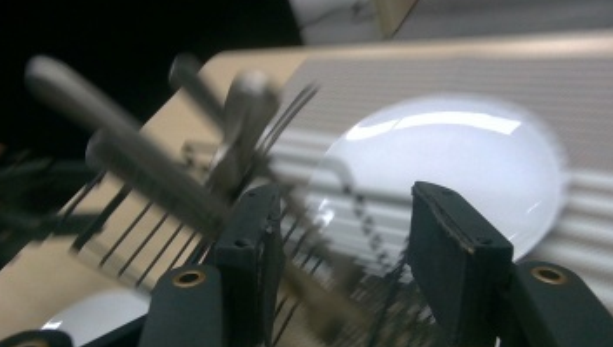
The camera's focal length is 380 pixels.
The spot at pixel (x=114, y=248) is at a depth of 415 mm.
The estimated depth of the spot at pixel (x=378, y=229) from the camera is 307 mm.
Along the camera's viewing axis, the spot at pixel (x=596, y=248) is 240 mm out.
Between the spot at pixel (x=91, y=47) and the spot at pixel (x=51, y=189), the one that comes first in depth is the spot at pixel (x=51, y=189).
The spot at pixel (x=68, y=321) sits 350 mm from the camera.
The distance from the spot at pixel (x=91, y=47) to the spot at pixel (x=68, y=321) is 1068 mm.
